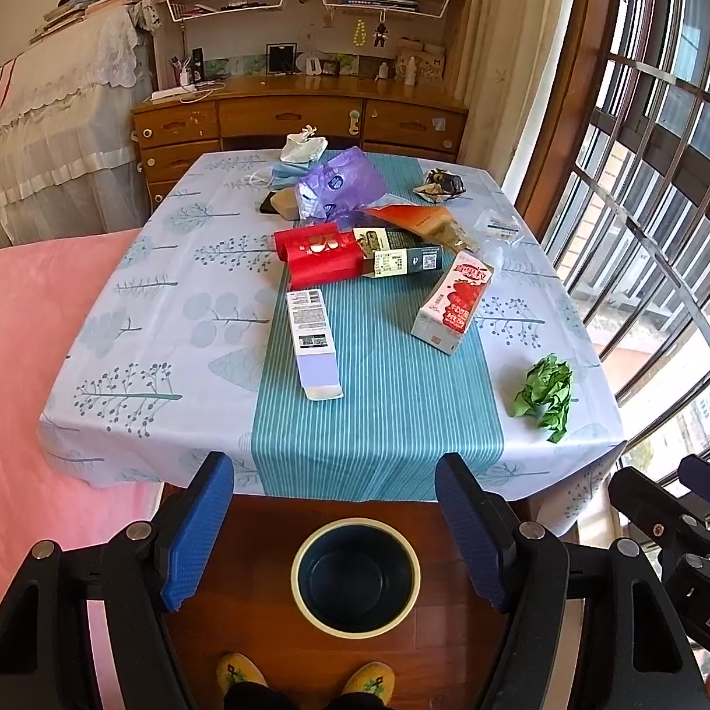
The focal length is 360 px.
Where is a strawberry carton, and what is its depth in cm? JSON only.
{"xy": [455, 312], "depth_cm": 34.2}
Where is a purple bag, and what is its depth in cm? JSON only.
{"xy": [338, 183], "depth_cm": 46.9}
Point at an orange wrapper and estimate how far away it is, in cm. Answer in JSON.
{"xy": [420, 218], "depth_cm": 44.5}
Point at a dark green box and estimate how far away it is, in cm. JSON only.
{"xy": [403, 256], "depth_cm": 38.4}
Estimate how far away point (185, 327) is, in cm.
36.5
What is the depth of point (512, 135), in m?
0.681
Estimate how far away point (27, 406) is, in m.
0.431
